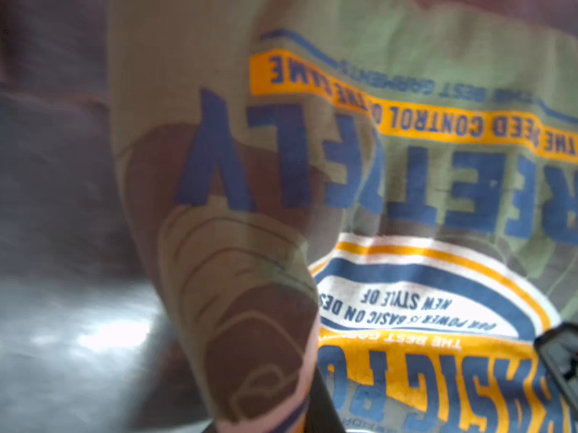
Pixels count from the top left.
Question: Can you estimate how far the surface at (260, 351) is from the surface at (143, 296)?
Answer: 6.7cm

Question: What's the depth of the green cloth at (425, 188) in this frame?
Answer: 10.1cm

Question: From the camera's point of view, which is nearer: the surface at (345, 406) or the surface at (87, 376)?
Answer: the surface at (87, 376)

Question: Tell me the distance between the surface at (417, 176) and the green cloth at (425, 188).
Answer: 0.6cm

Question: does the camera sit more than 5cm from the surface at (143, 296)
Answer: yes

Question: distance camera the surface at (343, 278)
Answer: 11.6cm

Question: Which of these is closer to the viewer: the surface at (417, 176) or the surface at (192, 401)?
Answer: the surface at (417, 176)

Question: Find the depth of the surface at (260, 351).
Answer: 6.2cm

